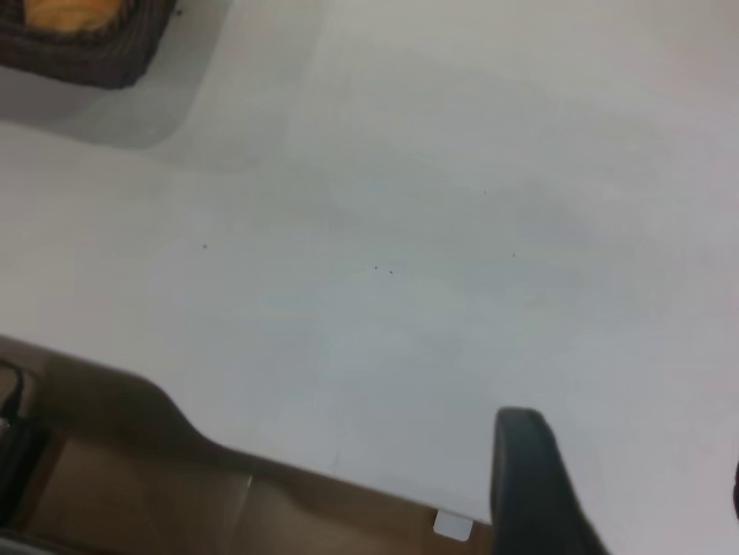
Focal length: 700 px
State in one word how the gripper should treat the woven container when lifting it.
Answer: Gently
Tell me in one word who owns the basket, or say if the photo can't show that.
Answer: Unknown
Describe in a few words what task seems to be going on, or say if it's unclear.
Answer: Unclear; gripper over a mostly empty table
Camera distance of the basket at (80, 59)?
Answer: 38.1 cm
